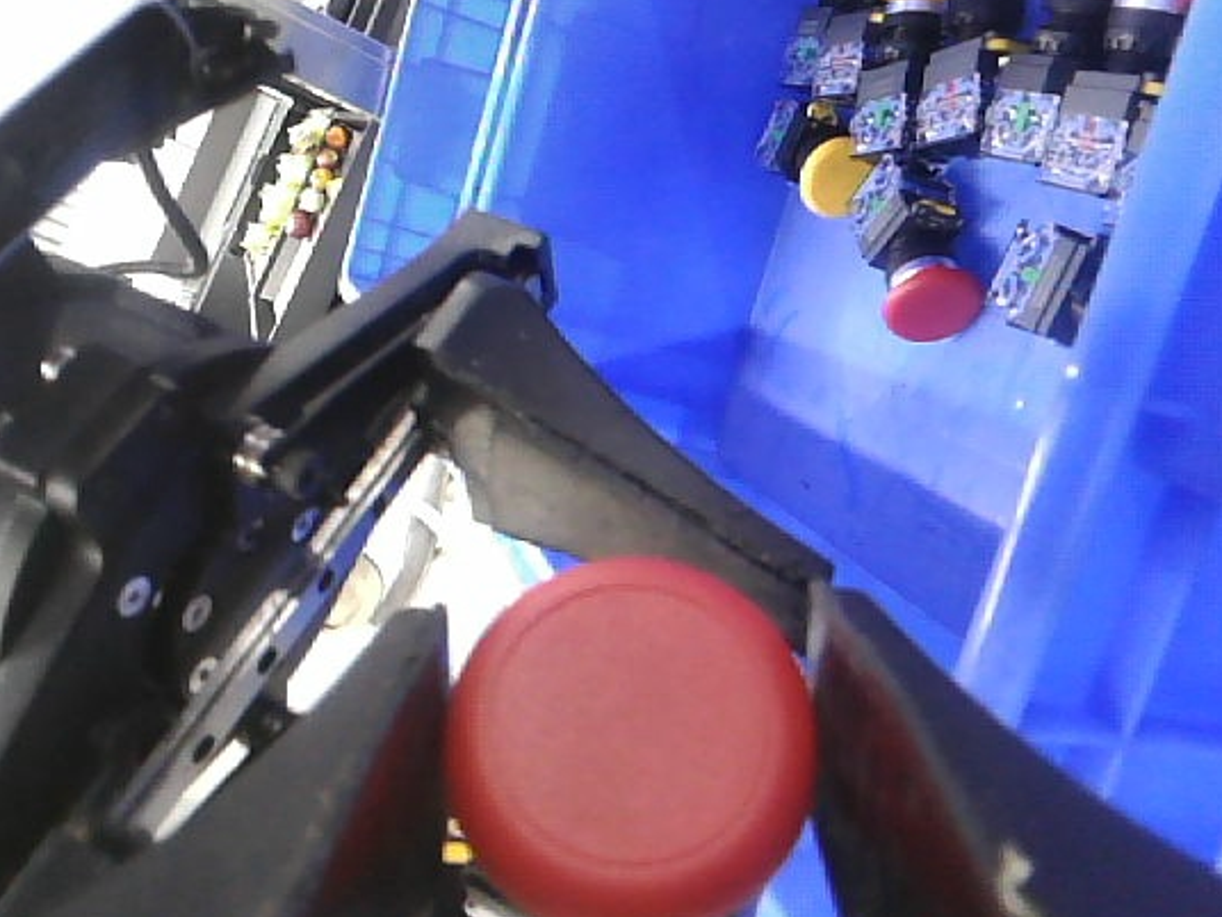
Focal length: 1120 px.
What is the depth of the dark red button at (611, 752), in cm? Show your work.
True span ≈ 3.2 cm
Edge pixels: (447, 752), (815, 752)
Span in the image = 815 − 447 = 368 px
Distance from the camera = focal length × true span / span in the image = 1120 × 3.2 / 368 = 9.7 cm
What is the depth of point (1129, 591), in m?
0.180
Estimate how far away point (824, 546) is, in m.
0.495
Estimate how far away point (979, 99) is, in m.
0.429
